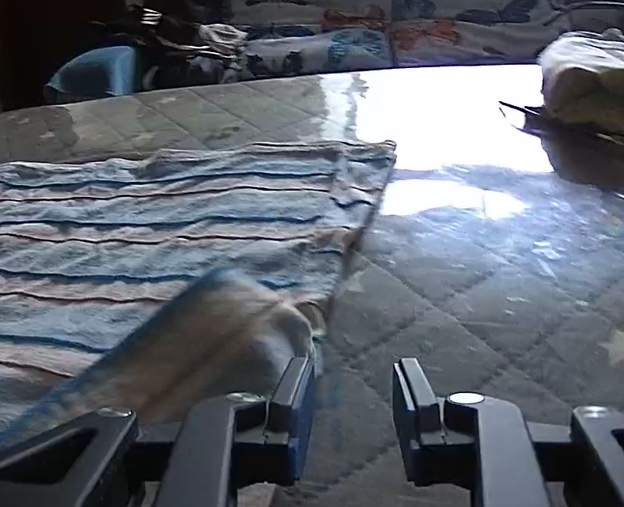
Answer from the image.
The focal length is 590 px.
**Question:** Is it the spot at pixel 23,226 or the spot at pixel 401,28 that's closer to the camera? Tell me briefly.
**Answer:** Looks like the spot at pixel 23,226.

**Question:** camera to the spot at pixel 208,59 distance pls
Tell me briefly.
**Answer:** Roughly 167.7 centimeters.

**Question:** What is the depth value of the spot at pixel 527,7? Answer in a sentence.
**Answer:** It's 171.9 centimeters away.

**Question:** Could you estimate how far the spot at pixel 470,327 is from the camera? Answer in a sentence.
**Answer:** That's 27.6 centimeters.

